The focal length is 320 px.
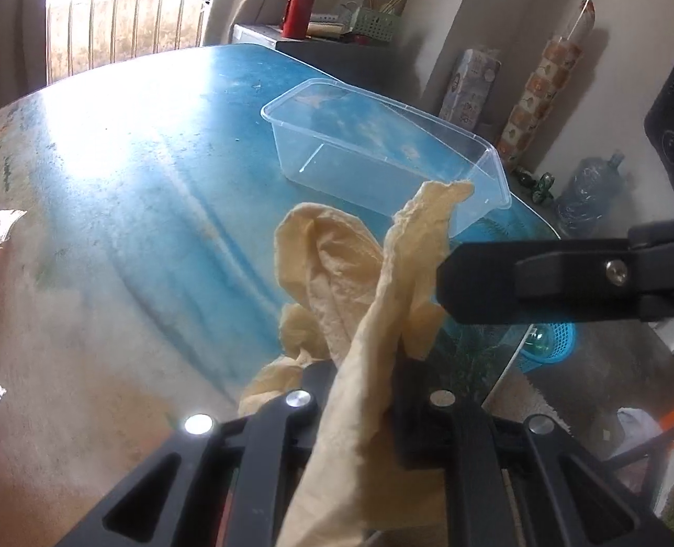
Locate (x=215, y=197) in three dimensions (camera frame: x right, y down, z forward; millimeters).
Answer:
(-75, -45, 184)

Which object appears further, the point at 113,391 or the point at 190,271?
the point at 190,271

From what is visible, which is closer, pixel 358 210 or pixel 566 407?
pixel 358 210

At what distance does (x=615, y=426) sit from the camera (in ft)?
2.016

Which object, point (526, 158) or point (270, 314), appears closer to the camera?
point (270, 314)

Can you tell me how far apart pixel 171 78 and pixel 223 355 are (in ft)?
1.152

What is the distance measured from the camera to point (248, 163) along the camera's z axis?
0.696 feet

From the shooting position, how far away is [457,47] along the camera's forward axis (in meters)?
1.033

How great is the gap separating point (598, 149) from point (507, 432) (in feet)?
5.712

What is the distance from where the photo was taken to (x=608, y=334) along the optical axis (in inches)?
33.70

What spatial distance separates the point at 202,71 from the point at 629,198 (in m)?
1.766

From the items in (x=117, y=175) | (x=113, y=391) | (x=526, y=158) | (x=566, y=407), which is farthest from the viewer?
(x=526, y=158)

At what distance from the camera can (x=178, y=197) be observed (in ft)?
0.579

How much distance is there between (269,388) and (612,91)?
70.51 inches

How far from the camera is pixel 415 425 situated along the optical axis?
69 millimetres

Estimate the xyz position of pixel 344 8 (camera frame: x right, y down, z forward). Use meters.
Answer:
(-0.005, -1.013, 0.925)

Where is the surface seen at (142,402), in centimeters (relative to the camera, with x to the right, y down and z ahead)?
(-7.9, 5.2, 10.4)

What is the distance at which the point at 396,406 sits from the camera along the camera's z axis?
2.88 inches

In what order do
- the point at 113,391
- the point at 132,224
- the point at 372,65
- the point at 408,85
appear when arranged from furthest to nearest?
the point at 408,85
the point at 372,65
the point at 132,224
the point at 113,391

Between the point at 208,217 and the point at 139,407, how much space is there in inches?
4.33

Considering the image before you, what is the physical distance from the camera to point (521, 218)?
0.257 meters

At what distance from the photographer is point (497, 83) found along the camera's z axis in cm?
128.2

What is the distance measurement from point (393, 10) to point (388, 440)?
1.400 m
